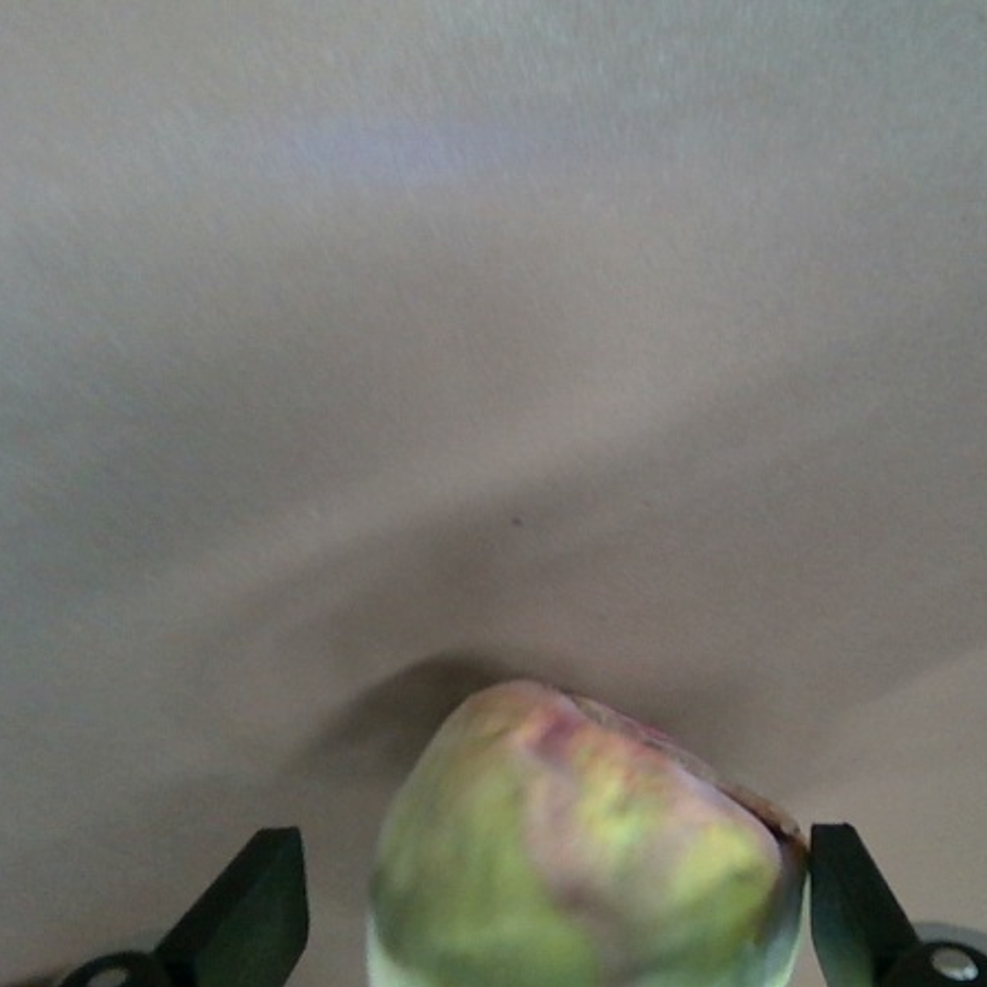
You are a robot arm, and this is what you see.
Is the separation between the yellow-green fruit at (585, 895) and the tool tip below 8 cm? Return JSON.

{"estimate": true}

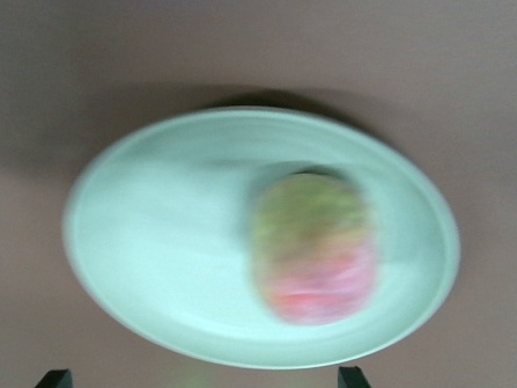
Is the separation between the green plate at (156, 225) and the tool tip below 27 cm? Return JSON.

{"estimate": true}

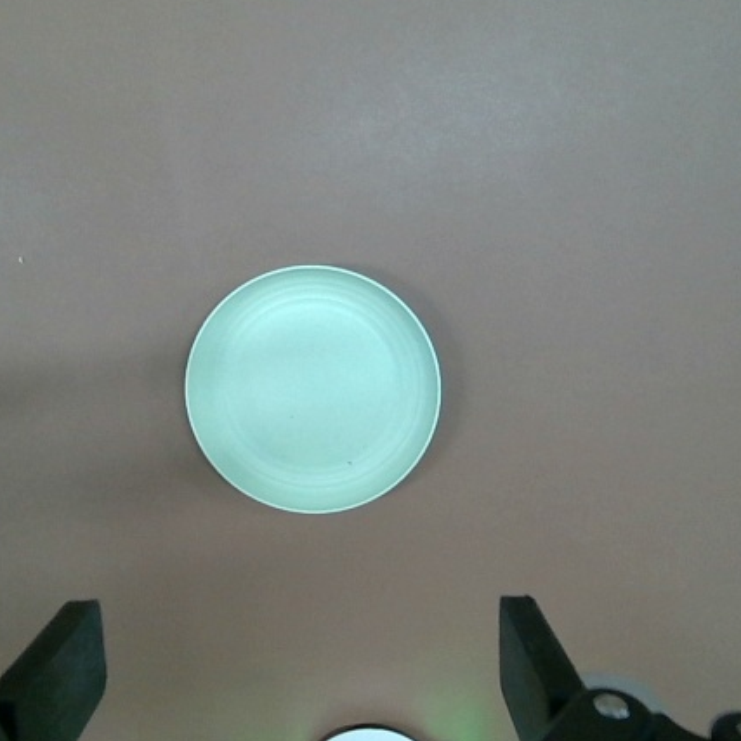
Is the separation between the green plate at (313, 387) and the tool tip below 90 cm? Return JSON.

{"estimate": true}

